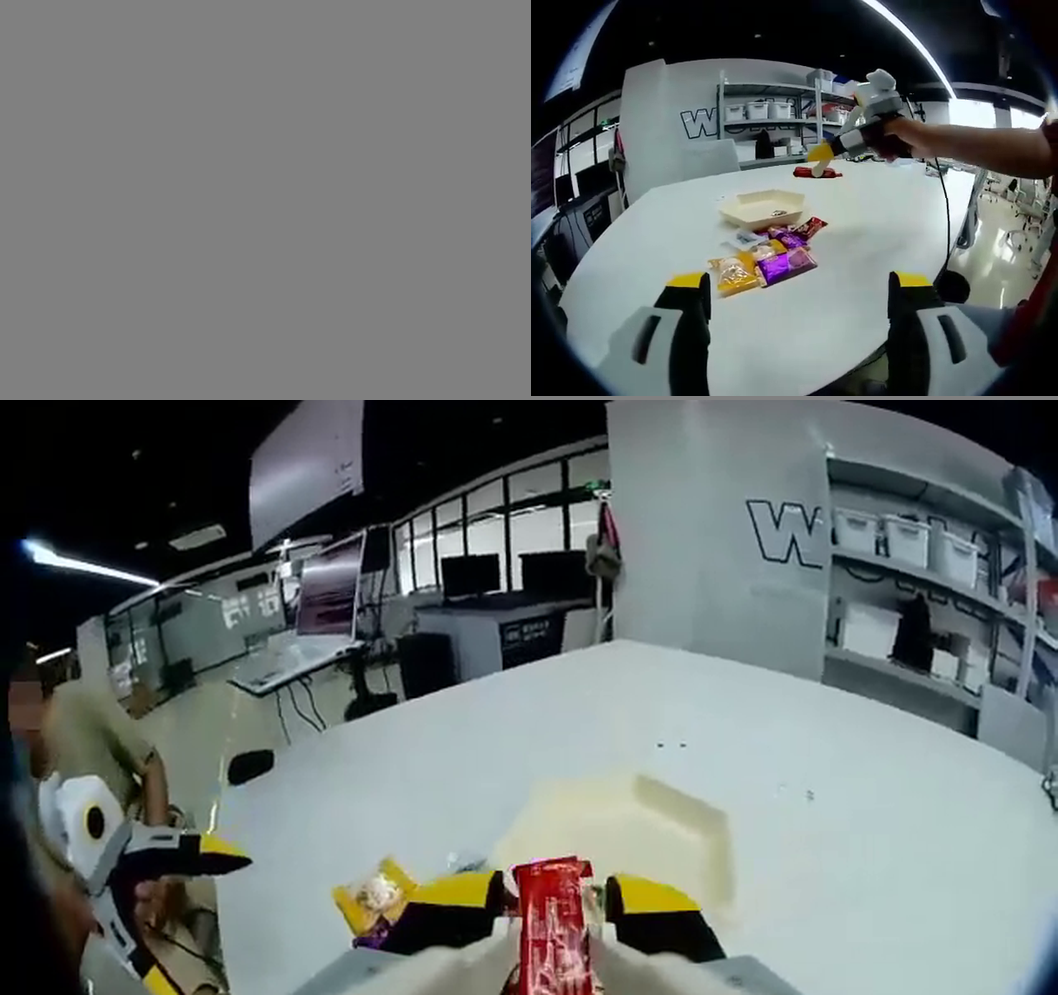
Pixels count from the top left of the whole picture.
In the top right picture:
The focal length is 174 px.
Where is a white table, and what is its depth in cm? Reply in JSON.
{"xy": [859, 238], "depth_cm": 30.4}
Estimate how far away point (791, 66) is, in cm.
272.4
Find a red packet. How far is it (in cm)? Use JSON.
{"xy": [804, 172], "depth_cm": 29.4}
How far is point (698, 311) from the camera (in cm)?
6.0
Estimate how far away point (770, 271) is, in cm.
21.7
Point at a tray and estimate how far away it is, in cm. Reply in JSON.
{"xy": [761, 205], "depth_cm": 47.3}
